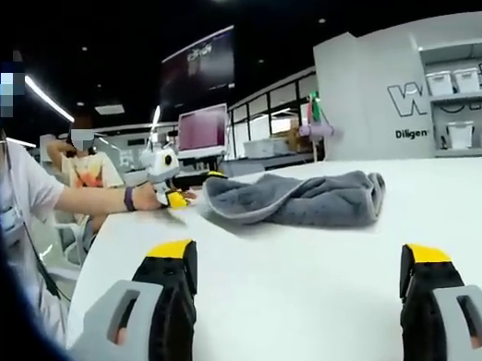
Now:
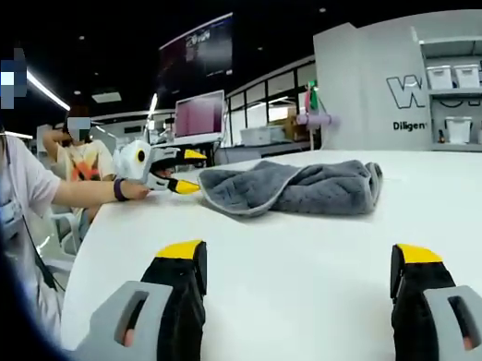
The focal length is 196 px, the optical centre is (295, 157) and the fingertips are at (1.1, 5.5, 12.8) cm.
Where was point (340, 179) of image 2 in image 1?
[342, 191]
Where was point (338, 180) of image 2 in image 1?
[341, 192]
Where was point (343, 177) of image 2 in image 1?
[345, 189]
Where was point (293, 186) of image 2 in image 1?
[296, 199]
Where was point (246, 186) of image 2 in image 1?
[249, 198]
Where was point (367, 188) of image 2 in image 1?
[370, 200]
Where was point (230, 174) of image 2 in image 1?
[235, 185]
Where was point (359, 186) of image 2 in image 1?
[361, 198]
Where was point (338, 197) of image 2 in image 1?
[341, 208]
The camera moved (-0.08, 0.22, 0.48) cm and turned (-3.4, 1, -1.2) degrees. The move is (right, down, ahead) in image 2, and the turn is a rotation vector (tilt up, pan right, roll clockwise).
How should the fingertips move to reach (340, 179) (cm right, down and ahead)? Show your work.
Same point in image 1: (342, 191)
Lens distortion: small
Corrected for the turn = (342, 191) rotated by (3.4, -1, 1.2) degrees = (337, 180)
Parallax in x = 337 - 340 = -3 px, too small to triangulate
Depth ≈ 24.9 cm
Right of the camera ≈ 5.9 cm
Down from the camera ≈ 2.8 cm
From the fingertips = (right, down, depth) - fingertips = (5.9, 2.8, 24.9) - (1.1, 5.5, 12.8) = (4.8, -2.7, 12.1) cm
Is that point where the fingertips would close? no
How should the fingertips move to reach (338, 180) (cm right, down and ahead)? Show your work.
Same point in image 1: (341, 192)
Lens distortion: small
Corrected for the turn = (341, 192) rotated by (3.4, -1, 1.2) degrees = (336, 181)
Parallax in x = 336 - 338 = -2 px, too small to triangulate
Depth ≈ 24.9 cm
Right of the camera = (x - centre x) · depth / focal length = (338 - 295) · 24.9 / 196 = 5.5 cm
Down from the camera = (y - centre y) · depth / focal length = (180 - 157) · 24.9 / 196 = 2.9 cm
From the fingertips = (right, down, depth) - fingertips = (5.5, 2.9, 24.9) - (1.1, 5.5, 12.8) = (4.4, -2.6, 12.1) cm
Is that point where the fingertips would close? no
